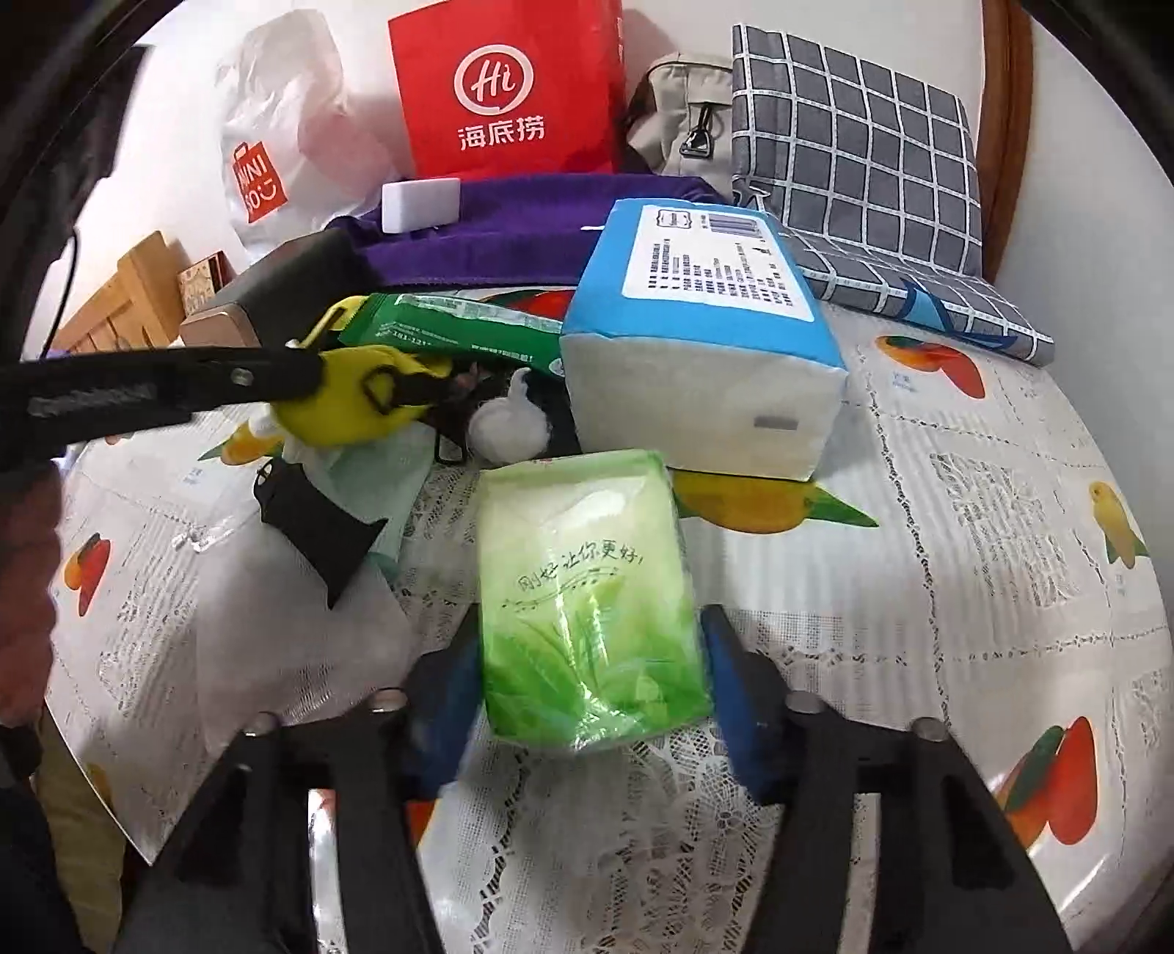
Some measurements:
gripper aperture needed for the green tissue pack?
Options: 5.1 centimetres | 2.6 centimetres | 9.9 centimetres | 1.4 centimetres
5.1 centimetres

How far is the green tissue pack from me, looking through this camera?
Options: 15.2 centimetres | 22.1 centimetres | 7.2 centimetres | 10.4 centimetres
10.4 centimetres

